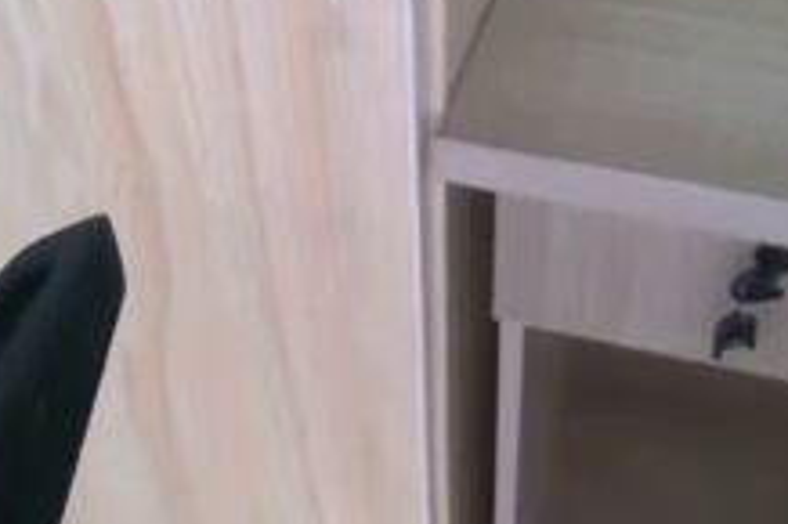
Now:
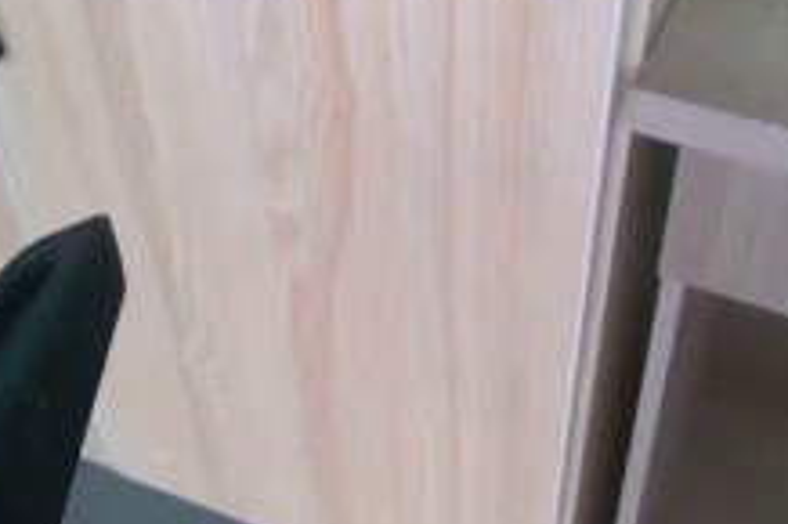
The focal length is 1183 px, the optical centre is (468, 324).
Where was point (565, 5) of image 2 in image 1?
[356, 60]
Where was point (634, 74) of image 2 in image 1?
[437, 123]
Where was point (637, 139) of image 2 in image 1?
[451, 188]
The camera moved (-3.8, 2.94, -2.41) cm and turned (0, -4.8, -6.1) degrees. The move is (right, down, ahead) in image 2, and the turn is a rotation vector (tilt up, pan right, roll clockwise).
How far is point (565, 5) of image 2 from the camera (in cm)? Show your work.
In image 1: (356, 60)
Lens distortion: small
Without the rotation = (356, 60) rotated by (0, 4.8, 6.1) degrees = (484, 56)
Disparity in x = 484 - 565 = -81 px
Pixels from centre = 484 - 468 = 16 px
Depth = (focal length × move right - pixels from centre × move ahead) / disparity = (1183 × (-3.8) - 16 × (-2.41)) / (-81) = (-4495.4 - (-38.56)) / (-81) = -4456.84 / (-81) = 55.0 cm
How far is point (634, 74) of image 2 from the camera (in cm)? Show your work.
In image 1: (437, 123)
Lens distortion: small
Without the rotation = (437, 123) rotated by (0, 4.8, 6.1) degrees = (558, 126)
Disparity in x = 558 - 634 = -76 px
Pixels from centre = 558 - 468 = 90 px
Depth = (focal length × move right - pixels from centre × move ahead) / disparity = (1183 × (-3.8) - 90 × (-2.41)) / (-76) = (-4495.4 - (-216.9)) / (-76) = -4278.5 / (-76) = 56.3 cm
